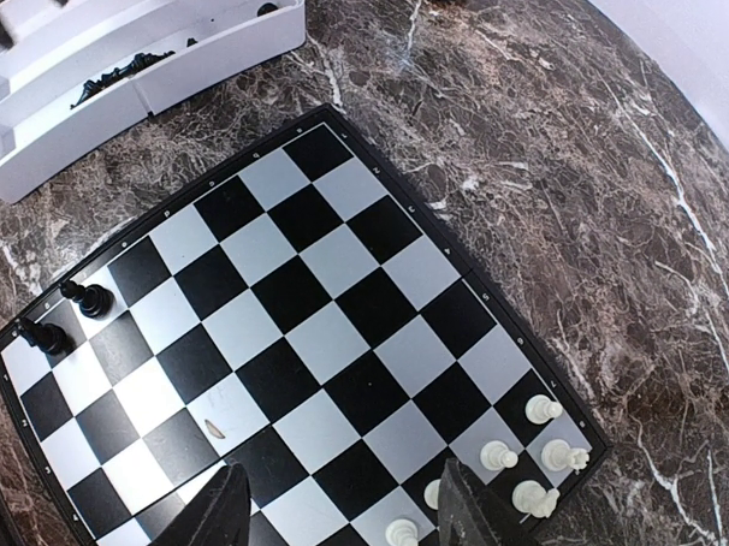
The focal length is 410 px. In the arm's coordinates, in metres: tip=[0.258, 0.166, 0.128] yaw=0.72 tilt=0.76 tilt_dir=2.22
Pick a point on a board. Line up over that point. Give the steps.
Board: pixel (301, 331)
Spot straight below the gripper: (331, 448)
Offset right in the picture ≈ -0.015 m
Offset up in the picture ≈ 0.059 m
Picture right, in the arm's axes = (cos(yaw), sin(yaw)) = (cos(0.72), sin(0.72)) = (0.752, 0.659)
Picture up, in the arm's axes = (-sin(yaw), cos(yaw)) = (-0.659, 0.752)
Move = offset right × picture right + offset up × picture up = -0.015 × (0.752, 0.659) + 0.059 × (-0.659, 0.752) = (-0.050, 0.034) m
New position = tip + move = (0.258, 0.166) + (-0.050, 0.034) = (0.208, 0.200) m
Length of the move = √((-0.050)² + 0.034²) = 0.060 m
Lined up before the move (within 0.02 m)? 0.060 ≥ 0.02, so no
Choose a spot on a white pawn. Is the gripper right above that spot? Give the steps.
White pawn: pixel (558, 456)
Spot straight below the gripper: (331, 448)
Offset right in the picture ≈ 0.119 m
Offset up in the picture ≈ -0.013 m
Picture right, in the arm's axes = (cos(yaw), sin(yaw)) = (cos(0.72), sin(0.72)) = (0.752, 0.659)
Picture up, in the arm's axes = (-sin(yaw), cos(yaw)) = (-0.659, 0.752)
Move = offset right × picture right + offset up × picture up = 0.119 × (0.752, 0.659) + (-0.013) × (-0.659, 0.752) = (0.098, 0.069) m
New position = tip + move = (0.258, 0.166) + (0.098, 0.069) = (0.356, 0.235) m
Length of the move = √(0.098² + 0.069²) = 0.120 m
Lined up (within 0.02 m)? 0.120 ≥ 0.02, so no
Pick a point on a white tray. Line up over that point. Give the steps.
White tray: pixel (39, 147)
Spot straight below the gripper: (331, 448)
Offset right in the picture ≈ -0.199 m
Offset up in the picture ≈ 0.172 m
Picture right, in the arm's axes = (cos(yaw), sin(yaw)) = (cos(0.72), sin(0.72)) = (0.752, 0.659)
Picture up, in the arm's axes = (-sin(yaw), cos(yaw)) = (-0.659, 0.752)
Move = offset right × picture right + offset up × picture up = -0.199 × (0.752, 0.659) + 0.172 × (-0.659, 0.752) = (-0.263, -0.002) m
New position = tip + move = (0.258, 0.166) + (-0.263, -0.002) = (-0.005, 0.164) m
Length of the move = √((-0.263)² + (-0.002)²) = 0.263 m
Lined up before the move (within 0.02 m)? 0.263 ≥ 0.02, so no
